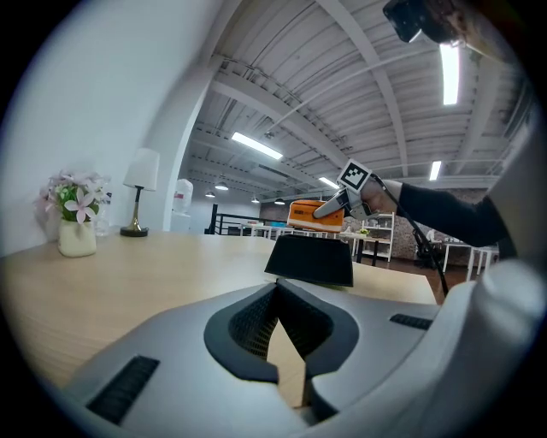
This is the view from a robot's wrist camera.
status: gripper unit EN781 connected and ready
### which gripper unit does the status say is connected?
the connected gripper unit is EN781.

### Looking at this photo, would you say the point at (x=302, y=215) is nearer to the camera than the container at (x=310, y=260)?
No

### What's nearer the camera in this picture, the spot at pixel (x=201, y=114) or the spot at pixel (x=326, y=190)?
The spot at pixel (x=201, y=114)

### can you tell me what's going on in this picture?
a gripper is over a light wooden table with a lamp and flowers on it, while someone's arm at the right has another gripper by an orange object, in a big room with a white beamed ceiling.

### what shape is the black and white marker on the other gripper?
square, tilted on its corner

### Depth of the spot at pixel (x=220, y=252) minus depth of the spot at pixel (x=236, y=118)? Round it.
About -1.7 meters

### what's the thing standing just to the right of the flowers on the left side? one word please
lamp

